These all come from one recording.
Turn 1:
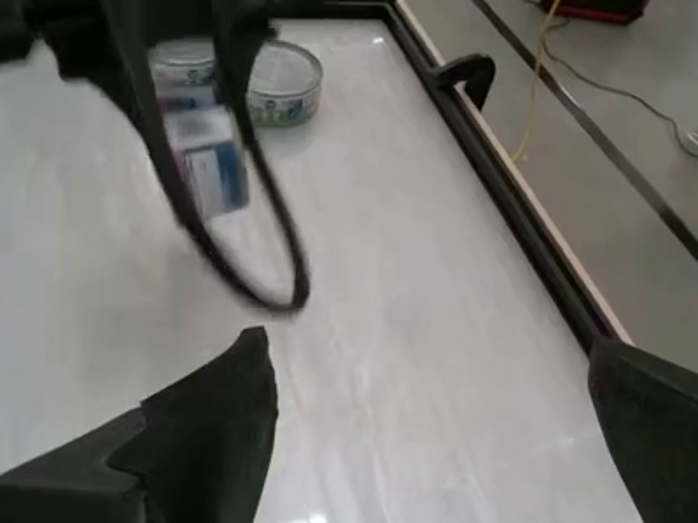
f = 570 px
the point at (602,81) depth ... 2.26 metres.
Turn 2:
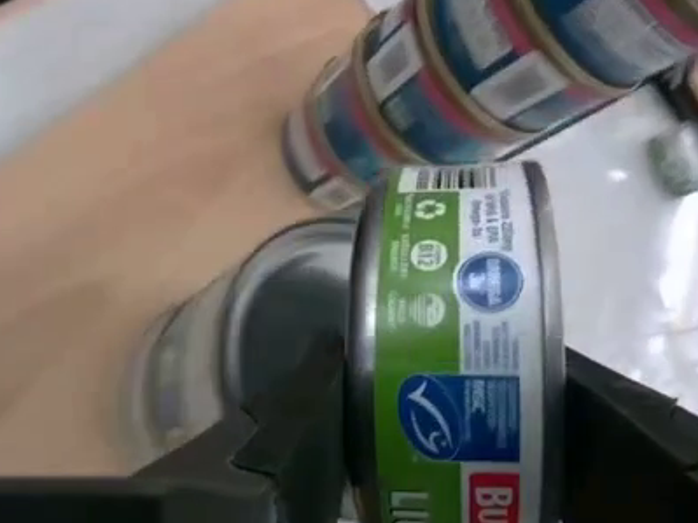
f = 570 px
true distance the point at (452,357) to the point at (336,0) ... 0.37 metres.
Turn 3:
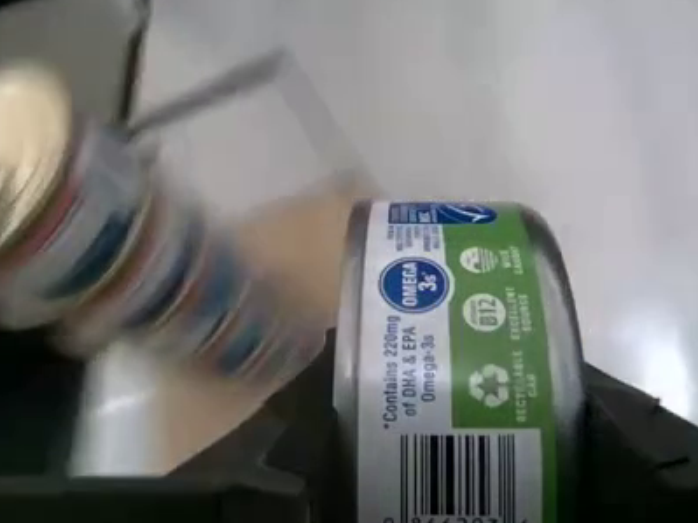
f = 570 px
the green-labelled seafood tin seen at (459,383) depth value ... 0.07 metres.
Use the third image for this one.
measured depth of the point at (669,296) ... 0.38 metres.
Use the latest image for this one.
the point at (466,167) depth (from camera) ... 0.48 metres.
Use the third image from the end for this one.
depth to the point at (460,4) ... 2.49 metres.
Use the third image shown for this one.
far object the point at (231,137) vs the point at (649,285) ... The point at (231,137).
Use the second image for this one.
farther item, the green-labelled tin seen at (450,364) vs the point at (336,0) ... The point at (336,0).
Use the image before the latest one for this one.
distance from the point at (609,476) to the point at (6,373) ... 0.26 metres.
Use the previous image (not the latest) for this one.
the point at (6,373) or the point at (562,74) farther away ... The point at (6,373).
